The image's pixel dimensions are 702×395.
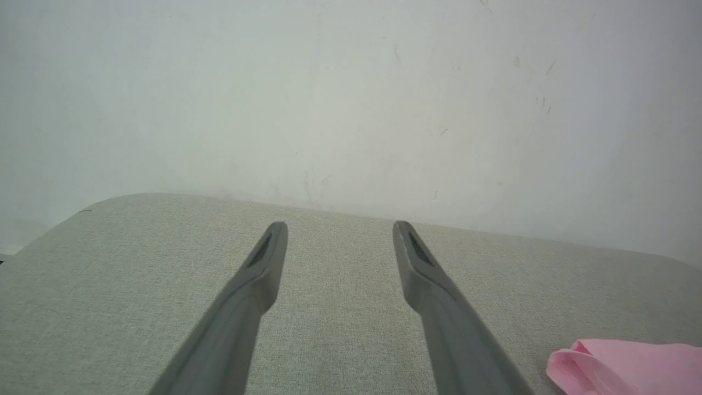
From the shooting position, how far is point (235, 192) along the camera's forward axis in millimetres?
540

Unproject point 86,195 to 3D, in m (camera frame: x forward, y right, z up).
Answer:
(0.533, -0.532, -0.006)

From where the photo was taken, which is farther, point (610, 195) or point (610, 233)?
point (610, 233)

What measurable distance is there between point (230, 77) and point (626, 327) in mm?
610

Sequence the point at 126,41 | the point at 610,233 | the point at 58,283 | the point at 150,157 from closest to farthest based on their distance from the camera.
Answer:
the point at 58,283 → the point at 126,41 → the point at 150,157 → the point at 610,233

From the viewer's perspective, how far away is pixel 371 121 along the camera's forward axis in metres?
0.479

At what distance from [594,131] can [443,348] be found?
0.644 m

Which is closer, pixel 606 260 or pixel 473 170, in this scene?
pixel 606 260

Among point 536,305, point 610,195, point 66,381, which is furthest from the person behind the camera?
point 610,195

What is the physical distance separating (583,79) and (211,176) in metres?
0.699

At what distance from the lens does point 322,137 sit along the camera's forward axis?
0.492 metres

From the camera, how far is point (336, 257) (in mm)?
299

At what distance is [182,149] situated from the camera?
493mm

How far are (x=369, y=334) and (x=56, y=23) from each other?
62.3 cm

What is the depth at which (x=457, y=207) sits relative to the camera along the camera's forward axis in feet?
1.877

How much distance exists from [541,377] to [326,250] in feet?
0.714

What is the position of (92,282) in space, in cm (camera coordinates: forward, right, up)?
(22.7, -22.2, -7.8)

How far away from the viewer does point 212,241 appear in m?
0.295

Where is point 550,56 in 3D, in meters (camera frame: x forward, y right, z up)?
(0.432, 0.336, 0.225)

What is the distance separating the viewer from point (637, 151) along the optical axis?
0.519 meters

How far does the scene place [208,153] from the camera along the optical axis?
0.499 meters

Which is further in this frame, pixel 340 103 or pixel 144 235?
pixel 340 103

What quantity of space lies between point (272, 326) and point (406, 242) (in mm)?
167
